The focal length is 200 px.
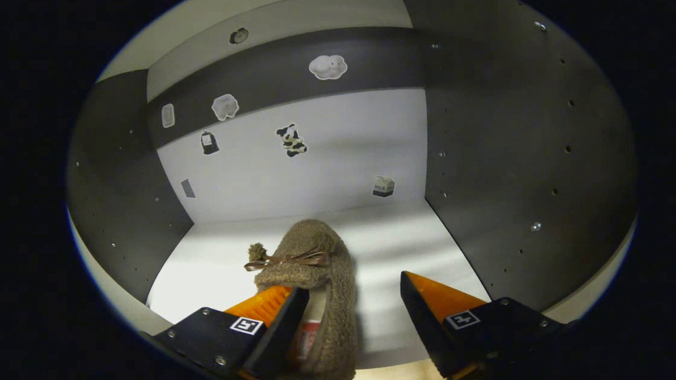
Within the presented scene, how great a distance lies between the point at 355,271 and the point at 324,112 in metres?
0.244

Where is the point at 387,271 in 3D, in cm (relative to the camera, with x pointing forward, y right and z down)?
(21.3, 6.0, 11.4)

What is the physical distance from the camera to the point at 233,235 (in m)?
0.324

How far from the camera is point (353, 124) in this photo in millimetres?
260

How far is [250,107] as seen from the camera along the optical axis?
0.236 m

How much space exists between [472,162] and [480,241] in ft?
0.323

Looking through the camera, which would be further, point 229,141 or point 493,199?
point 229,141

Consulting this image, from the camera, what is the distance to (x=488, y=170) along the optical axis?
138 millimetres

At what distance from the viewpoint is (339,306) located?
0.124 m

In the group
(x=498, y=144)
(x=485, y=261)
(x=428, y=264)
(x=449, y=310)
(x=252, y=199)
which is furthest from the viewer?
(x=252, y=199)

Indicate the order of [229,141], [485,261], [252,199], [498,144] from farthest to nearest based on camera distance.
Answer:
[252,199]
[229,141]
[485,261]
[498,144]

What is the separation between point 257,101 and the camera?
9.11 inches

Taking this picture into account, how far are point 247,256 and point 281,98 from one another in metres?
0.274

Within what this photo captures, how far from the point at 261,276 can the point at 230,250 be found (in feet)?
0.679

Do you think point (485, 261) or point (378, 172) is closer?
point (485, 261)

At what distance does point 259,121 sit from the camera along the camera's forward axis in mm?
250

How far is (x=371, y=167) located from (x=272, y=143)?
0.160 metres

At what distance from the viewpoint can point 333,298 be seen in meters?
0.128

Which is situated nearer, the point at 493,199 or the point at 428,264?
the point at 493,199

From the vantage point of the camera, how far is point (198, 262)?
25.3 centimetres

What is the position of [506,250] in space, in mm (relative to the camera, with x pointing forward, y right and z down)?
(113, 149, 64)

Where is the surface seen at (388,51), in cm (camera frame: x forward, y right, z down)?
(19.3, 6.6, -21.6)

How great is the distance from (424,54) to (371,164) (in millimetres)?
211
